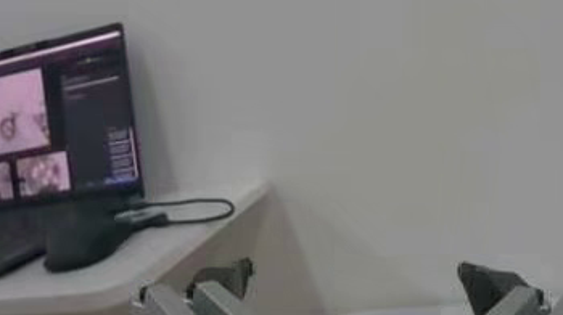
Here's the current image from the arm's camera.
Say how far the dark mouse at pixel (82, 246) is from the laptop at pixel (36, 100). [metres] 0.401 metres
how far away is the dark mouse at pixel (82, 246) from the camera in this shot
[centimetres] 51.0 centimetres
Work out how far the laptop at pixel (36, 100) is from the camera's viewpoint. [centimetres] 80.7 centimetres
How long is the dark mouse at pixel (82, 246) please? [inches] 3.7 inches
